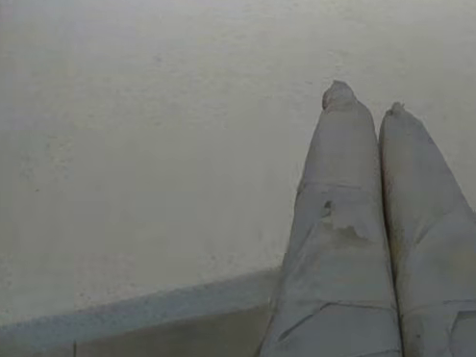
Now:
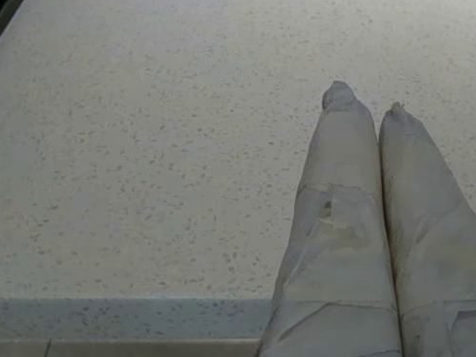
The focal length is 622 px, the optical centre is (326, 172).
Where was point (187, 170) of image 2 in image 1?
[159, 177]
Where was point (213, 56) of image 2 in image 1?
[162, 67]
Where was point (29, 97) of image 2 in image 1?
[9, 140]
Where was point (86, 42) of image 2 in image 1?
[46, 78]
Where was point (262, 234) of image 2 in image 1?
[232, 218]
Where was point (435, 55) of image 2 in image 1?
[356, 25]
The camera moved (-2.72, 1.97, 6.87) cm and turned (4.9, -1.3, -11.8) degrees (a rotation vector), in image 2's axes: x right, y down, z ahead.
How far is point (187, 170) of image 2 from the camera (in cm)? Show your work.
Match in image 1: (159, 177)
Lens distortion: small
With the camera's turn undone = (159, 177) rotated by (-4.9, 1.3, 11.8) degrees = (171, 197)
Shift in y = 197 - 170 = 27 px
Pixels from centre = 197 - 172 = 25 px
Depth = (focal length · move down - pixels from centre · move ahead) / shift = (622 · 1.97 - 25 · 6.87) / 27 = (1225.34 - 171.75) / 27 = 1053.59 / 27 = 39.0 cm
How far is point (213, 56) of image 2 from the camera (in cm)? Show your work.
Match in image 1: (162, 67)
Lens distortion: small
With the camera's turn undone = (162, 67) rotated by (-4.9, 1.3, 11.8) degrees = (198, 92)
Shift in y = 92 - 56 = 36 px
Pixels from centre = 92 - 172 = -80 px
Depth = (focal length · move down - pixels from centre · move ahead) / shift = (622 · 1.97 - (-80) · 6.87) / 36 = (1225.34 - (-549.6)) / 36 = 1774.94 / 36 = 49.3 cm
